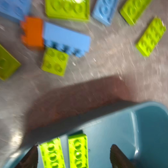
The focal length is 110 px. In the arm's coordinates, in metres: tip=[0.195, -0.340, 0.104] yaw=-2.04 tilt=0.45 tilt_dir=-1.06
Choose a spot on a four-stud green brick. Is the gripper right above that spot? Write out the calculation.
Four-stud green brick: pixel (55, 61)
Going straight down, the gripper lands at: (66, 134)
Offset right in the picture: about -0.006 m
Offset up in the picture: about 0.080 m
Picture right, in the arm's axes = (cos(yaw), sin(yaw)) = (cos(-2.04), sin(-2.04)) = (-0.452, -0.892)
Picture up, in the arm's axes = (-sin(yaw), cos(yaw)) = (0.892, -0.452)
Move = offset right * picture right + offset up * picture up = -0.006 * (-0.452, -0.892) + 0.080 * (0.892, -0.452) = (0.074, -0.031) m
Goal = tip + move = (0.195, -0.340) + (0.074, -0.031) = (0.269, -0.371) m
Length of the move = sqrt(0.074^2 + (-0.031)^2) = 0.080 m
Lined up (within 0.02 m)? 0.080 >= 0.02, so no
